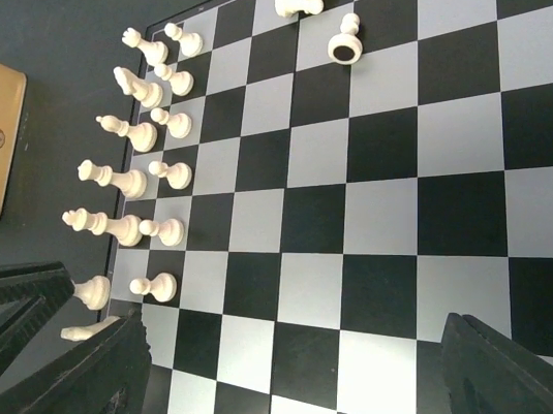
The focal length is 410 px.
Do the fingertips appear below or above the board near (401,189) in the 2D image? Below
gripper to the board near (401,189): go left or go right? Right
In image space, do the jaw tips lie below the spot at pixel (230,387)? No
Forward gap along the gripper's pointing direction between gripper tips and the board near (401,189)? ~0.081 meters
